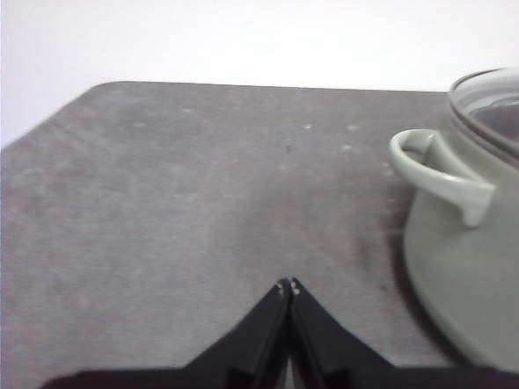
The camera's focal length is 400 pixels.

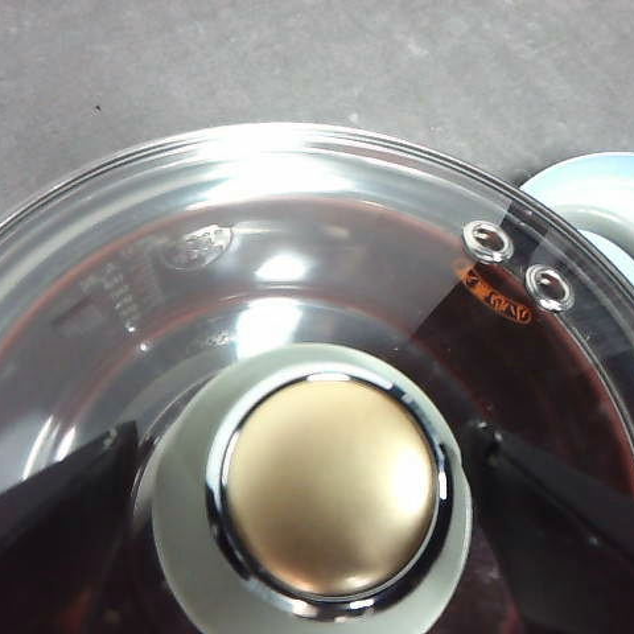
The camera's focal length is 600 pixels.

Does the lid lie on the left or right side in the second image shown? left
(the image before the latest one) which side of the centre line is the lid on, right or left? right
